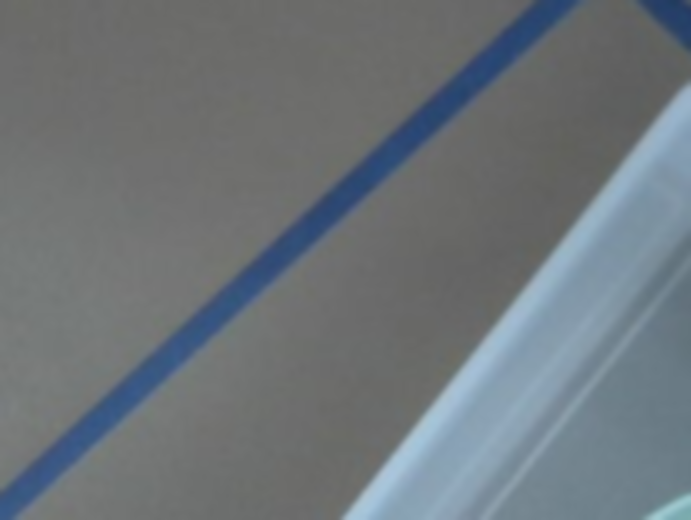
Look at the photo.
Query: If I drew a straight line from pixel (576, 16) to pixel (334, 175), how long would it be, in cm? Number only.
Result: 8.9
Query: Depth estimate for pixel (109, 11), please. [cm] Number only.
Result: 40.4
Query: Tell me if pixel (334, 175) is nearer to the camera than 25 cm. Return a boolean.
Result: False
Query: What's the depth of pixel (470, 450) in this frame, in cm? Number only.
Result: 34.7
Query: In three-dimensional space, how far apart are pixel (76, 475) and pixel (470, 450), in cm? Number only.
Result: 13.1
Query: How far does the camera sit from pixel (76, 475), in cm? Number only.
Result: 38.3
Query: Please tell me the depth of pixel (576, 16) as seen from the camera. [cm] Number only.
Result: 35.9
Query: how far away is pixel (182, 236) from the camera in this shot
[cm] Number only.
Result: 38.4
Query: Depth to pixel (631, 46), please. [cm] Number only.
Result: 35.3
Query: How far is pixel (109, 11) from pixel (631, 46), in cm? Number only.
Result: 17.5
